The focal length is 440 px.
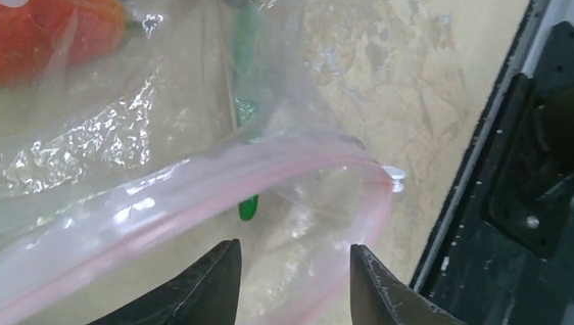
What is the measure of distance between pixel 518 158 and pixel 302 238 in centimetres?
18.1

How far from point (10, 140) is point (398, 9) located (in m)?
0.26

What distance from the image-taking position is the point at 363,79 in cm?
29.8

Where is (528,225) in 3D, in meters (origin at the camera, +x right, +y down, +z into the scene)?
(0.179, 0.046, 0.313)

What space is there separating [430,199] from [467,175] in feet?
0.13

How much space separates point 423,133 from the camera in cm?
30.8

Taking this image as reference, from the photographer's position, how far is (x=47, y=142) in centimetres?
22.6

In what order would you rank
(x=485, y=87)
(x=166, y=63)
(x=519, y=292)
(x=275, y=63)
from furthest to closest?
(x=485, y=87), (x=519, y=292), (x=275, y=63), (x=166, y=63)

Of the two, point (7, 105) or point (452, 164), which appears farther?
point (452, 164)

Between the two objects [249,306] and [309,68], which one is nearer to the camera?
[249,306]

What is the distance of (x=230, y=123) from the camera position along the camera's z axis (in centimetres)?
25.7

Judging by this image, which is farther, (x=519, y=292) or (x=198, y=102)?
(x=519, y=292)

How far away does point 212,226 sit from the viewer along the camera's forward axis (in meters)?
0.25

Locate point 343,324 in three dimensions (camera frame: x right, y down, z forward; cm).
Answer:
(3.5, 9.8, 26.2)

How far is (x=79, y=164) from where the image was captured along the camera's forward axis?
229 mm

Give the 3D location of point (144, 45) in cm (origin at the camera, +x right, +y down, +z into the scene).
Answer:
(-7.8, -6.4, 25.0)

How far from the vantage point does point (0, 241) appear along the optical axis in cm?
21.0

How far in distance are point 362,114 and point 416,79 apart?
0.06 meters

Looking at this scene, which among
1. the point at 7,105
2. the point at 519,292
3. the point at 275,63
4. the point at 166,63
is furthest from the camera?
the point at 519,292

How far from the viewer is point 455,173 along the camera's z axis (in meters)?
0.31

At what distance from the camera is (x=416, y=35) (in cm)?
32.2

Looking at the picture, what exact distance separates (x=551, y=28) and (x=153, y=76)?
0.33m

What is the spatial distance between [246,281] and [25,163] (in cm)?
12.6
